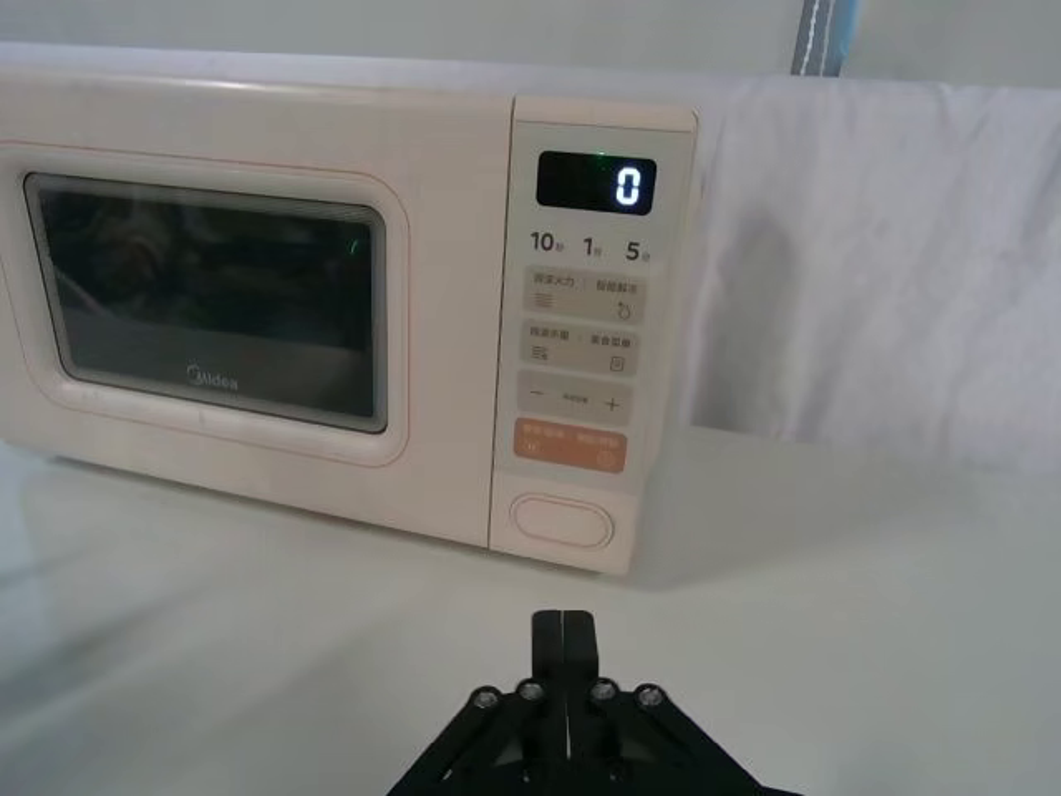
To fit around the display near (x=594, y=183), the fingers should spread two centimetres.
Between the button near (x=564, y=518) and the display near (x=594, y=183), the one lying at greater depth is the button.
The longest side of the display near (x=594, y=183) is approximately five centimetres.
